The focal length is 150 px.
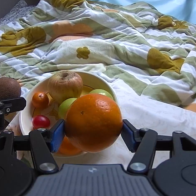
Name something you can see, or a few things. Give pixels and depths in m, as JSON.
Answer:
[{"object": "orange", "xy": [93, 122], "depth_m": 0.121}, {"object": "fruit bowl", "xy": [100, 80], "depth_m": 0.321}]

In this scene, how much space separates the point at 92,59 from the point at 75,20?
282 millimetres

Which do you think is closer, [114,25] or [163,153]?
[163,153]

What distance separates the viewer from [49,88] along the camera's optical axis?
29.2 cm

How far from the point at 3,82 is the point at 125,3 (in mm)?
1395

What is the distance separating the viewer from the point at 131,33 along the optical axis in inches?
29.63

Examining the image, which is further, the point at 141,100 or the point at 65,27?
the point at 65,27

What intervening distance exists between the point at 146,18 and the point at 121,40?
1.034 ft

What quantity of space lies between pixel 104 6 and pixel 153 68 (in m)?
0.749

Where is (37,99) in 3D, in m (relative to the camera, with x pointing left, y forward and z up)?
(0.123, 0.297, -0.004)

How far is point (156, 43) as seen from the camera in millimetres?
762

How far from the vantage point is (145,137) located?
0.093 metres

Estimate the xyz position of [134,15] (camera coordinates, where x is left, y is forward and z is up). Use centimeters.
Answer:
(-25.7, 92.6, 56.1)

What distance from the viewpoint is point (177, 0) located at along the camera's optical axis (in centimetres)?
99.1

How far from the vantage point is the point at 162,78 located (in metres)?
0.543

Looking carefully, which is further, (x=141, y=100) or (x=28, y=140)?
(x=141, y=100)

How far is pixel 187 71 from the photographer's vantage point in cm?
53.3

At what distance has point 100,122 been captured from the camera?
0.122m
